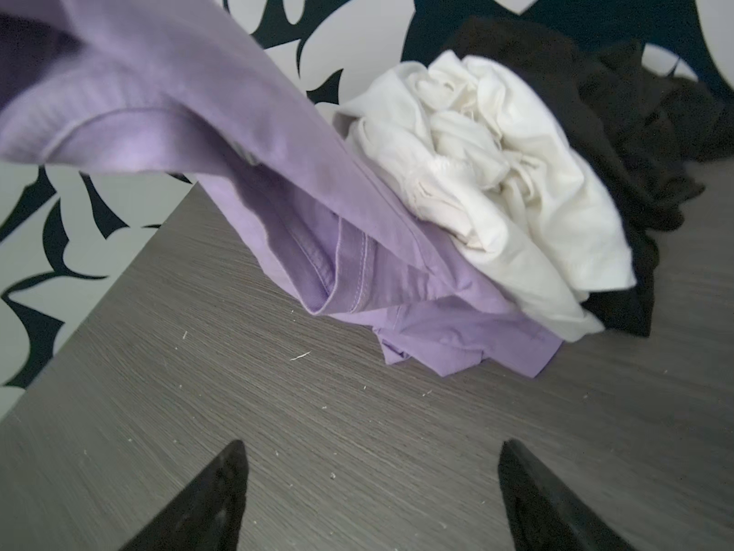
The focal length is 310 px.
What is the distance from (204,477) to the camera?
0.254 feet

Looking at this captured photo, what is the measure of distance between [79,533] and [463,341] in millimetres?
428

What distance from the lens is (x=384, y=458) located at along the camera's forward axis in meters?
0.251

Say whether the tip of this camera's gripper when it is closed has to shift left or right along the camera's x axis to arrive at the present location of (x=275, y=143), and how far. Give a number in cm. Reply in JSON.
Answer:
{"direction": "left", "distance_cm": 3.4}

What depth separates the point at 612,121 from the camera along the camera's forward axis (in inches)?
9.53

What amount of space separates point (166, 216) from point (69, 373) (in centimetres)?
30.7

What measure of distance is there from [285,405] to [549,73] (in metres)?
0.374

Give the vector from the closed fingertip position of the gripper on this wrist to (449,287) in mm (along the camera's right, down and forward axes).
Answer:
(45, -44, 84)

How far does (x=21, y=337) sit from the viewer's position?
518mm

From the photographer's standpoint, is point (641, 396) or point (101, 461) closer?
point (641, 396)

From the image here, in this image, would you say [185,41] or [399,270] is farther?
[399,270]

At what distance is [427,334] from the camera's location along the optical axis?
10.14 inches

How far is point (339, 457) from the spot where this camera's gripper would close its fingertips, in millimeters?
197

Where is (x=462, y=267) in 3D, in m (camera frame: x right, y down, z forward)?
(0.055, -0.005, 0.176)

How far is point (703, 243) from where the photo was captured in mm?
239

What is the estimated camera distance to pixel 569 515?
0.204 ft

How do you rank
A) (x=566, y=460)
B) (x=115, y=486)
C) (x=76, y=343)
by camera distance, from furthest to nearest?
(x=76, y=343), (x=115, y=486), (x=566, y=460)

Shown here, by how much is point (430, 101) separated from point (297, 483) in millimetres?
304

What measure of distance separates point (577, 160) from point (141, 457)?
47.6 centimetres

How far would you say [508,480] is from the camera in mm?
87

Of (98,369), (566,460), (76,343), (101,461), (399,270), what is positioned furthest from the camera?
(76,343)

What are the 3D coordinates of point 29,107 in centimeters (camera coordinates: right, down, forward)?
(-9.0, -4.2, 8.6)

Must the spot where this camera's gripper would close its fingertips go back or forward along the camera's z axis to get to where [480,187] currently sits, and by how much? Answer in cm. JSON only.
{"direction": "forward", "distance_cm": 8.9}

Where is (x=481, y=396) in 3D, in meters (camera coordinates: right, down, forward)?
(0.093, 0.091, 0.245)

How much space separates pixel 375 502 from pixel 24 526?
16.56 inches

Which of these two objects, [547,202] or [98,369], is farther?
[98,369]

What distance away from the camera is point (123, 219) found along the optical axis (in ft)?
1.949
